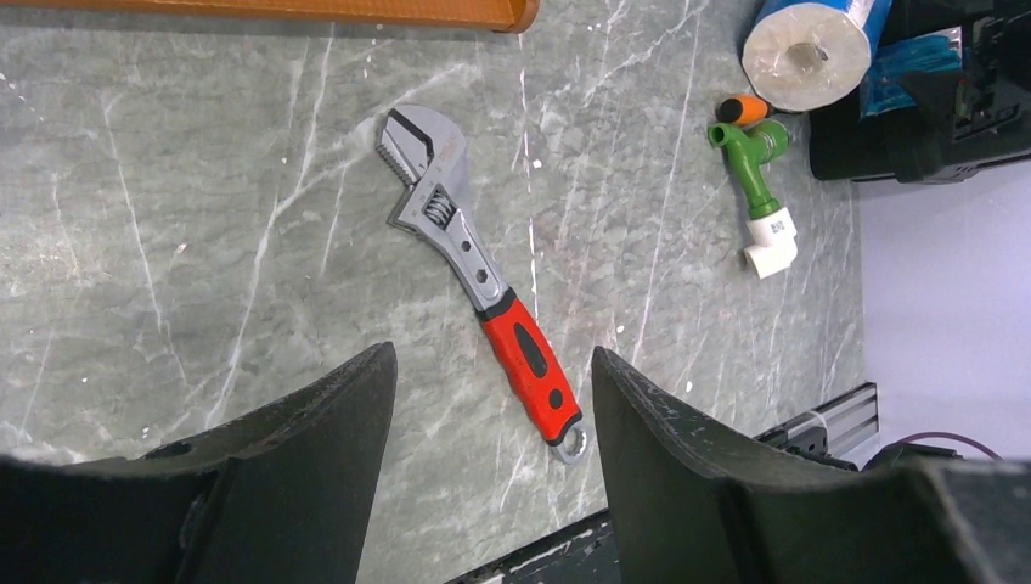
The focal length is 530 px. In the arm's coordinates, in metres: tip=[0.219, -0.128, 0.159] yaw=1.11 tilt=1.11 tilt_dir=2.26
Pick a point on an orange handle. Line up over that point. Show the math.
Orange handle: at (520, 346)
Spot straight below the gripper: (315, 344)
Gap right in the picture ≈ 0.121 m
Gap up in the picture ≈ -0.001 m
Picture right, in the arm's axes = (cos(yaw), sin(yaw)) = (cos(1.11), sin(1.11)) = (0.445, 0.896)
Picture up, in the arm's axes = (-sin(yaw), cos(yaw)) = (-0.896, 0.445)
Move = gap right × picture right + gap up × picture up = 0.121 × (0.445, 0.896) + (-0.001) × (-0.896, 0.445) = (0.055, 0.108) m
New position = tip + move = (0.219, -0.128) + (0.055, 0.108) = (0.274, -0.020) m
Distance to move = √(0.055² + 0.108²) = 0.121 m
Lined up before moving (within 0.02 m)? 0.121 ≥ 0.02, so no
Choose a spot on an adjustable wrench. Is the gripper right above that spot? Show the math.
Adjustable wrench: at (420, 146)
Spot straight below the gripper: (315, 344)
Gap right in the picture ≈ 0.046 m
Gap up in the picture ≈ 0.108 m
Picture right, in the arm's axes = (cos(yaw), sin(yaw)) = (cos(1.11), sin(1.11)) = (0.445, 0.896)
Picture up, in the arm's axes = (-sin(yaw), cos(yaw)) = (-0.896, 0.445)
Move = gap right × picture right + gap up × picture up = 0.046 × (0.445, 0.896) + 0.108 × (-0.896, 0.445) = (-0.076, 0.089) m
New position = tip + move = (0.219, -0.128) + (-0.076, 0.089) = (0.143, -0.039) m
Distance to move = √((-0.076)² + 0.089²) = 0.117 m
Lined up (within 0.02 m)? 0.117 ≥ 0.02, so no
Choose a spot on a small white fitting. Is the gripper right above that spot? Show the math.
Small white fitting: at (771, 254)
Spot straight below the gripper: (315, 344)
Gap right in the picture ≈ 0.406 m
Gap up in the picture ≈ 0.082 m
Picture right, in the arm's axes = (cos(yaw), sin(yaw)) = (cos(1.11), sin(1.11)) = (0.445, 0.896)
Picture up, in the arm's axes = (-sin(yaw), cos(yaw)) = (-0.896, 0.445)
Move = gap right × picture right + gap up × picture up = 0.406 × (0.445, 0.896) + 0.082 × (-0.896, 0.445) = (0.107, 0.400) m
New position = tip + move = (0.219, -0.128) + (0.107, 0.400) = (0.326, 0.272) m
Distance to move = √(0.107² + 0.400²) = 0.414 m
Lined up (within 0.02 m)? 0.414 ≥ 0.02, so no
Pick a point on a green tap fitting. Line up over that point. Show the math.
Green tap fitting: at (753, 149)
Spot straight below the gripper: (315, 344)
Gap right in the picture ≈ 0.381 m
Gap up in the picture ≈ 0.179 m
Picture right, in the arm's axes = (cos(yaw), sin(yaw)) = (cos(1.11), sin(1.11)) = (0.445, 0.896)
Picture up, in the arm's axes = (-sin(yaw), cos(yaw)) = (-0.896, 0.445)
Move = gap right × picture right + gap up × picture up = 0.381 × (0.445, 0.896) + 0.179 × (-0.896, 0.445) = (0.009, 0.421) m
New position = tip + move = (0.219, -0.128) + (0.009, 0.421) = (0.228, 0.293) m
Distance to move = √(0.009² + 0.421²) = 0.421 m
Lined up before moving (within 0.02 m)? 0.421 ≥ 0.02, so no
